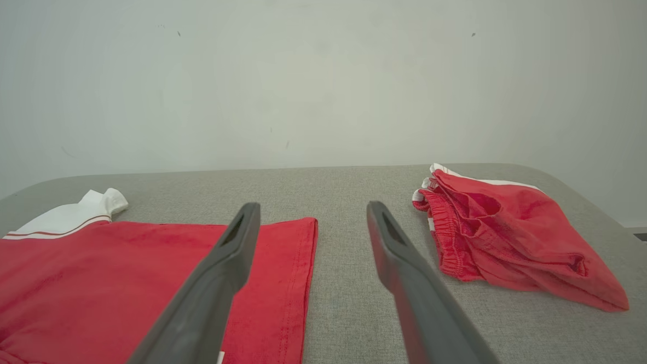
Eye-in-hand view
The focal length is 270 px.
Roughly how far is the surface at (x=319, y=26) from the surface at (x=305, y=144) in the actual scene (centimeters)? Roughly is fine. Answer: 23
Roughly how far is the surface at (x=501, y=127) from the surface at (x=321, y=108) in the actual scene (centimeters)? Roughly is fine. Answer: 38
Roughly how far is the surface at (x=591, y=50) from the surface at (x=322, y=266) in the actual scene (centimeters)? Roughly is fine. Answer: 65
When you look at this picture and think about how far things are from the camera, which would you say is nearer, the surface at (x=321, y=108) or the surface at (x=322, y=266)? Answer: surface at (x=322, y=266)
Find the depth of the surface at (x=305, y=144). Use centimeters. Roughly is fine. Answer: 60
I want to know how far the surface at (x=501, y=127) is from the camera. Use centimeters. Roughly is fine. Answer: 56
